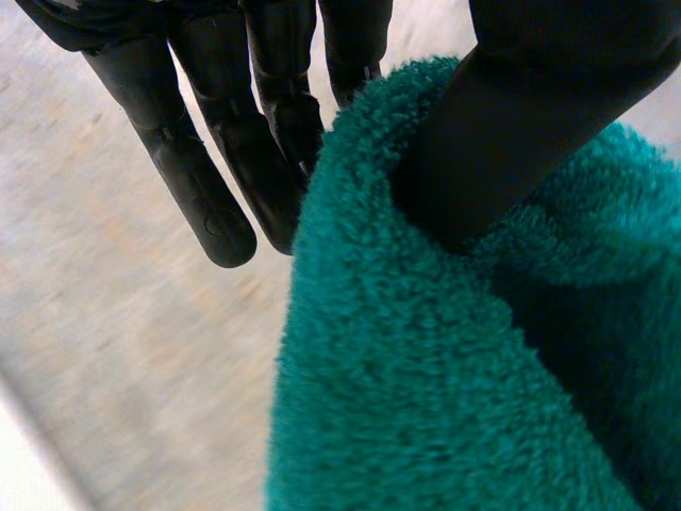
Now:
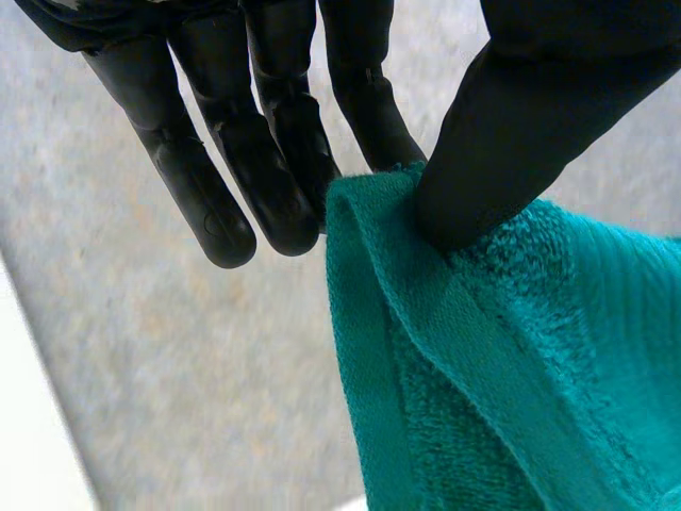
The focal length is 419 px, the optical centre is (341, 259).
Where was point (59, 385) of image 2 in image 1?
[69, 464]
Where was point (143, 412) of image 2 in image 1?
[180, 467]
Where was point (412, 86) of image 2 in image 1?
hidden
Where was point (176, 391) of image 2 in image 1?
[212, 429]
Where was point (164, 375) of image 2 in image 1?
[193, 413]
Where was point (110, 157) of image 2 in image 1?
[61, 178]
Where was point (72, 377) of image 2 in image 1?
[84, 448]
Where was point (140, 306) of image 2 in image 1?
[142, 338]
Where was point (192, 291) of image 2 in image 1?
[197, 302]
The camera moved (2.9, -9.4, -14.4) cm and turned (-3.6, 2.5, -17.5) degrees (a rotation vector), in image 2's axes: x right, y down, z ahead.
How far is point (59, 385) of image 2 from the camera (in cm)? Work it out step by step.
Match in image 1: (69, 464)
Lens distortion: small
With the camera's turn undone = (69, 464) rotated by (3.6, -2.5, 17.5) degrees = (3, 345)
Shift in x = 3 - 59 = -56 px
Pixels from centre = 3 - 341 = -338 px
Depth = (focal length * move right - pixels from centre * move ahead) / shift = (419 * 2.9 - (-338) * (-14.4)) / (-56) = (1215.1 - 4867.2) / (-56) = -3652.1 / (-56) = 65.2 cm
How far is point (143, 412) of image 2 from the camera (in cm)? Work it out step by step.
Match in image 1: (180, 467)
Lens distortion: small
With the camera's turn undone = (180, 467) rotated by (3.6, -2.5, 17.5) degrees = (112, 380)
Shift in y = 380 - 412 = -32 px
Pixels from centre = 380 - 259 = 121 px
Depth = (focal length * move down - pixels from centre * move ahead) / shift = (419 * (-9.4) - 121 * (-14.4)) / (-32) = (-3938.6 - (-1742.4)) / (-32) = -2196.2 / (-32) = 68.6 cm
